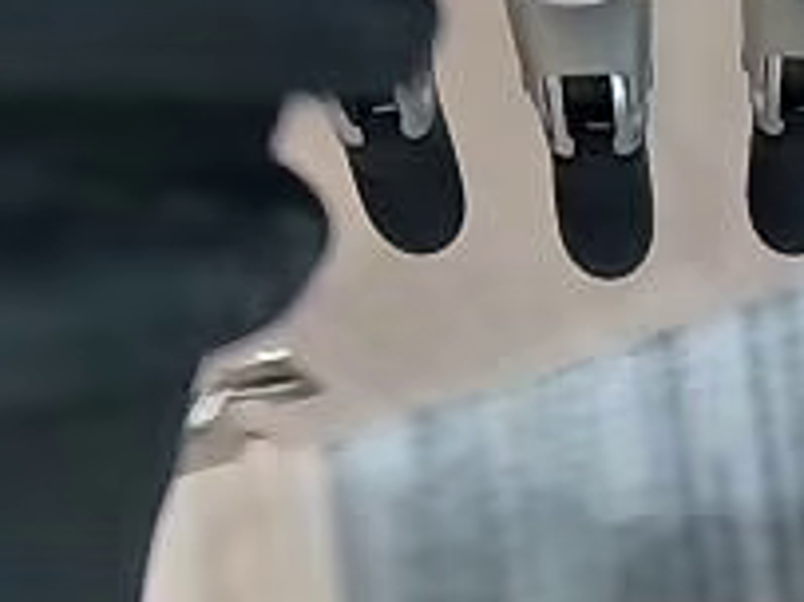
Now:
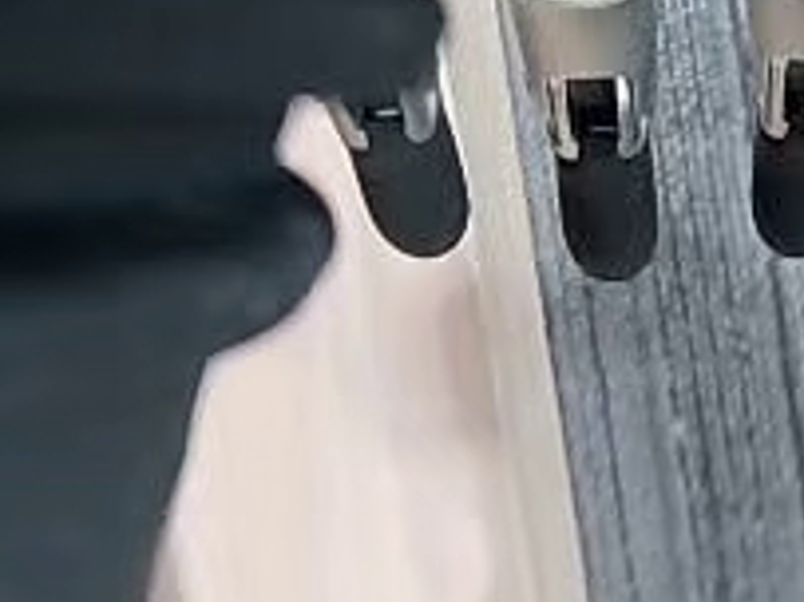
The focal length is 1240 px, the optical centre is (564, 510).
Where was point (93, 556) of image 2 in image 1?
on the gripper
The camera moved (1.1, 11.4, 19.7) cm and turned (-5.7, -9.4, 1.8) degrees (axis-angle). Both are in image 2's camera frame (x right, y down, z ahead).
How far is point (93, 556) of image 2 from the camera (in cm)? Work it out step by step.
Same point in image 1: it moves with the camera, so can't triangulate
Estimated depth ≈ 6.2 cm
